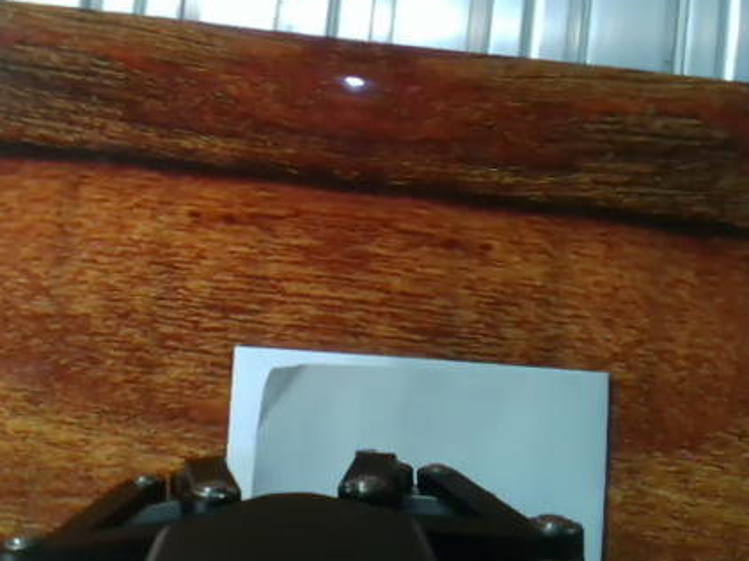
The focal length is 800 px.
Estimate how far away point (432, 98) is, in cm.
32.7
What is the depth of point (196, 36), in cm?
32.9
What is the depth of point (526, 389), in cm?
32.2
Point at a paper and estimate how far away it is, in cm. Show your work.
Pixel: (504, 421)
Edges: (230, 442), (603, 471)
Span in pixels = sqrt((603 - 230)^2 + (471 - 442)^2) = 374 px
Real span: about 14.9 cm
Distance from the camera = focal length * real span / span in pixels = 800 * 14.9 / 374 = 31.9 cm
